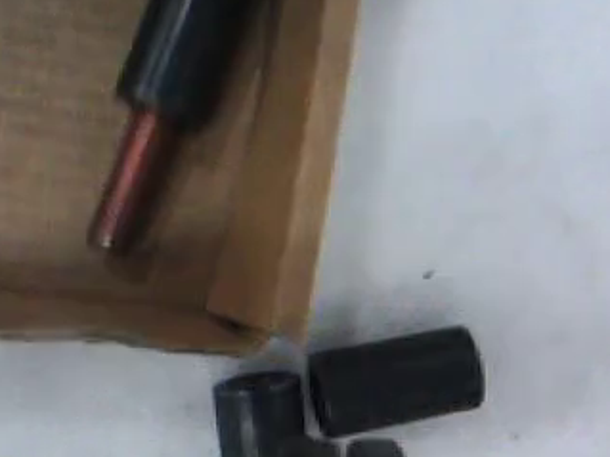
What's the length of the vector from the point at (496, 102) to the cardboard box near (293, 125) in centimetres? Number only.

6.2

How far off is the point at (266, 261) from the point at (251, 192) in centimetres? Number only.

2.2

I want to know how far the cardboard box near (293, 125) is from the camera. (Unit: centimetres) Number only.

16.3

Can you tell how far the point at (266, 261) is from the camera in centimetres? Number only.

16.4

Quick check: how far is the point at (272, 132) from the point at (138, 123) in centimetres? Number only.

2.6

